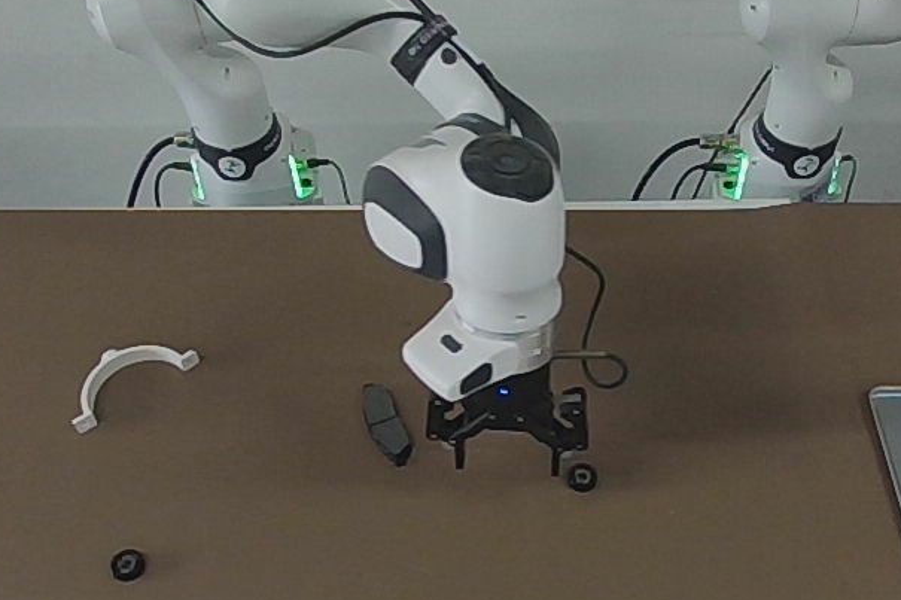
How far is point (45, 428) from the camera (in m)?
1.020
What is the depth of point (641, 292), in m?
1.164
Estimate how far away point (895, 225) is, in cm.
122.6
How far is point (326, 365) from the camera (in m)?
1.082
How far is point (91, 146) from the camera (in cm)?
191.4
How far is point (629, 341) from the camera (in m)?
1.109
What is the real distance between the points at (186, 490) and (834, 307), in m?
0.793
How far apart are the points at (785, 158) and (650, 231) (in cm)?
25.8
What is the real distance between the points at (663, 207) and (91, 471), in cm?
78.2
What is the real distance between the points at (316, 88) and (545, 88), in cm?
46.1
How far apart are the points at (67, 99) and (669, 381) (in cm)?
142.6
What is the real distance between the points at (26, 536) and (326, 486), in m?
0.308
